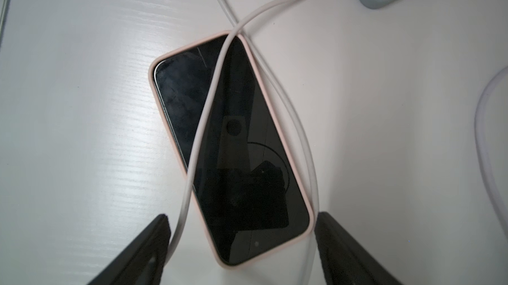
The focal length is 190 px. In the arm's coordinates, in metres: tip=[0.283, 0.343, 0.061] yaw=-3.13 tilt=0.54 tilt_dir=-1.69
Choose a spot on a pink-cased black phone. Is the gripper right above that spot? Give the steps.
Pink-cased black phone: at (246, 156)
Going straight down, the gripper lands at: (241, 195)
Gap right in the image ≈ 0.003 m
Gap up in the image ≈ 0.027 m
Image right, in the arm's axes = (cos(yaw), sin(yaw)) = (cos(-3.13), sin(-3.13)) = (-1.000, -0.012)
Image up, in the arm's axes = (-sin(yaw), cos(yaw)) = (0.012, -1.000)
Move = gap right × image right + gap up × image up = 0.003 × (-1.000, -0.012) + 0.027 × (0.012, -1.000) = (-0.003, -0.027) m
New position = tip + move = (0.283, 0.343) + (-0.003, -0.027) = (0.280, 0.316) m
Distance to move = √((-0.003)² + (-0.027)²) = 0.027 m
Lined up (within 0.02 m)? 0.027 ≥ 0.02, so no
